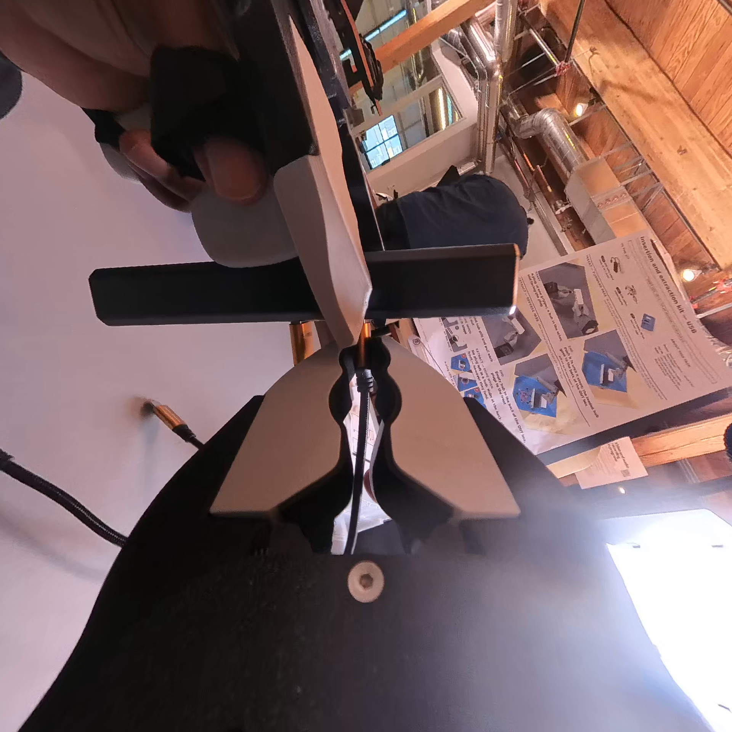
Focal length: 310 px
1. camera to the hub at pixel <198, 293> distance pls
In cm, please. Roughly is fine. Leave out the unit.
12
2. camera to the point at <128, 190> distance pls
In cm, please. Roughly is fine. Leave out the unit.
26
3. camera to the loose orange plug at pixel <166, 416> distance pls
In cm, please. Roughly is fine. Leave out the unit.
21
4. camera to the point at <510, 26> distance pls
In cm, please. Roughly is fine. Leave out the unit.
322
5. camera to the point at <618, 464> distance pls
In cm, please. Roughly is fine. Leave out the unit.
223
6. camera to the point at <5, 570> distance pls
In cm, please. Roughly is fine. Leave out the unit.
13
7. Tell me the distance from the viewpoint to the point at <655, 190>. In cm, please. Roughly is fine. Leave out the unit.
300
